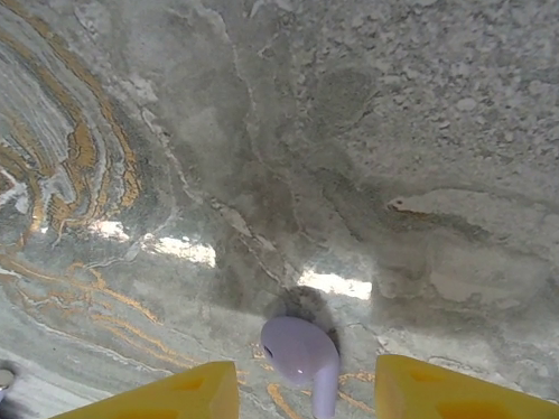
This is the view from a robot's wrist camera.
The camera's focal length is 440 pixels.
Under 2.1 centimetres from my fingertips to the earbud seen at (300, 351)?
yes
